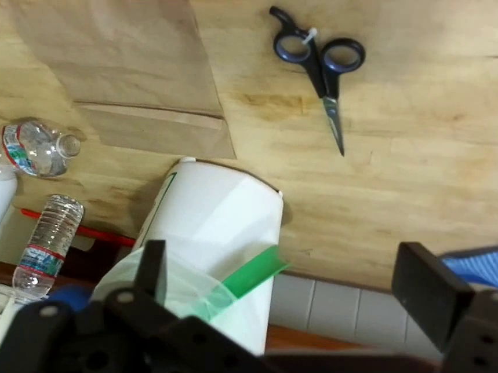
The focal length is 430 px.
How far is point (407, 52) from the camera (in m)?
0.282
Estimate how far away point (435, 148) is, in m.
0.361
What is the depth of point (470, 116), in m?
0.318
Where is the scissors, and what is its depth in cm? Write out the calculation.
Position in the image: (341, 57)
Opposite edges: (310, 79), (362, 45)
Size in the image = √((362 - 310)² + (79 - 45)²) = 62 px
Physical size ≈ 4.2 cm
Distance = focal length · physical size / size in the image = 430 · 4.2 / 62 = 29.1 cm
